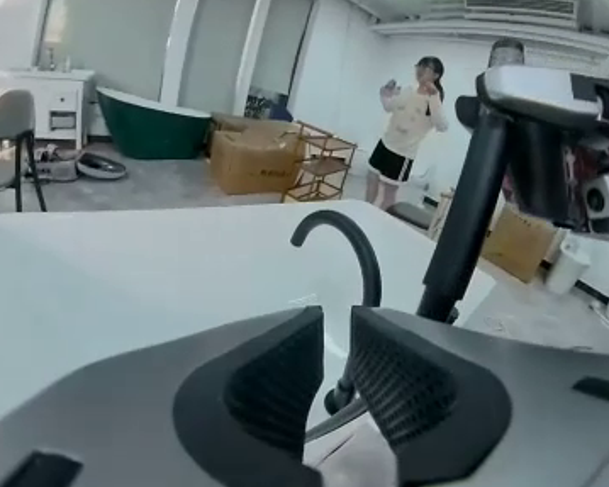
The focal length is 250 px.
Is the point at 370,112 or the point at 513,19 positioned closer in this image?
the point at 513,19

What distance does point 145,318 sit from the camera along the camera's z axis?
0.777m

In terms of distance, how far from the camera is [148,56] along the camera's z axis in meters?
2.416

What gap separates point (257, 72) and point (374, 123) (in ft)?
7.355

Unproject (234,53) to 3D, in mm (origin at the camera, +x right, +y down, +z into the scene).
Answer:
(-1055, -2578, 2908)

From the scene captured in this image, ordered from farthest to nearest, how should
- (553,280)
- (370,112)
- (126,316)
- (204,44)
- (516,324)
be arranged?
(370,112)
(204,44)
(553,280)
(516,324)
(126,316)

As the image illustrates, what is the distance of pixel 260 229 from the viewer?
960 mm

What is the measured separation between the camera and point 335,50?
10.974 feet

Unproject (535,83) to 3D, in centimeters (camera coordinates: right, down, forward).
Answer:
(13.6, -8.7, 9.5)

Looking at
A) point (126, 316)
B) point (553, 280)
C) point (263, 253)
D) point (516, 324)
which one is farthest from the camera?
point (553, 280)

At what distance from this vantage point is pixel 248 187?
244.2 centimetres

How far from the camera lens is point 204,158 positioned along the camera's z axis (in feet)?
9.790

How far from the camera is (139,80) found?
253.8cm

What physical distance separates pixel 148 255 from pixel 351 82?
435.5cm

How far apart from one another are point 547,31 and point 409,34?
2.304 m

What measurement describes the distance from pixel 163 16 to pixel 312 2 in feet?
7.290

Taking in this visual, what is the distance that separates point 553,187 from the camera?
0.453 ft

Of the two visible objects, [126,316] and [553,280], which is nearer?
[126,316]

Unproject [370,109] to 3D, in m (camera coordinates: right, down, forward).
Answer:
(1.193, -2.418, 4.117)

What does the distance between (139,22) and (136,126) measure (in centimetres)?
144.2

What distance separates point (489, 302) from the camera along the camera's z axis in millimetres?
1769

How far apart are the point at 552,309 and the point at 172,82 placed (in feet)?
15.920

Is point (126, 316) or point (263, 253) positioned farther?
point (263, 253)
